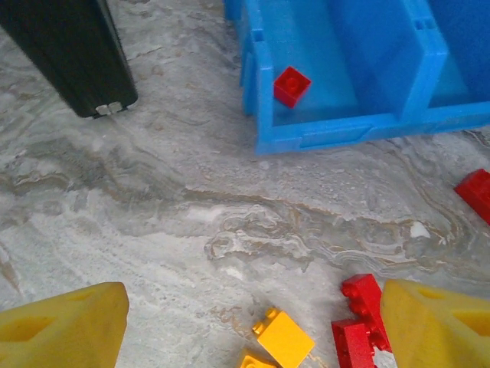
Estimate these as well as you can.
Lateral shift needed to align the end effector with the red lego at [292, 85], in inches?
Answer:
Should be 1.7 in right.
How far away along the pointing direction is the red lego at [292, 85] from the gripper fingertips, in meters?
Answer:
Looks like 0.281 m.
